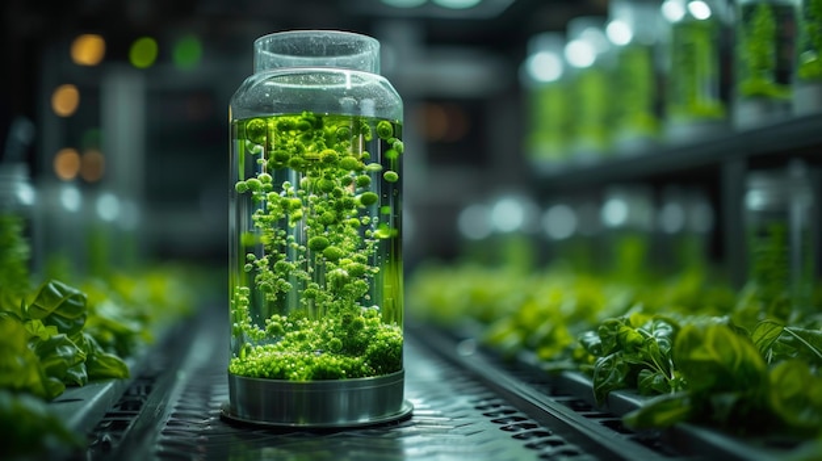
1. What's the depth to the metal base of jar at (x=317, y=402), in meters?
0.78 meters
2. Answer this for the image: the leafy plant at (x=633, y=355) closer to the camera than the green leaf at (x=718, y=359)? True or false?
false
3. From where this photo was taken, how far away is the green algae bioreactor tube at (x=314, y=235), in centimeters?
80 centimeters
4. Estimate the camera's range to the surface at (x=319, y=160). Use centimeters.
79 centimeters
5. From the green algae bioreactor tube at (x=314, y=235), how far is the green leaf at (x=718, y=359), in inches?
11 inches
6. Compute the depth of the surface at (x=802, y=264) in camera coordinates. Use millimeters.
968 millimeters
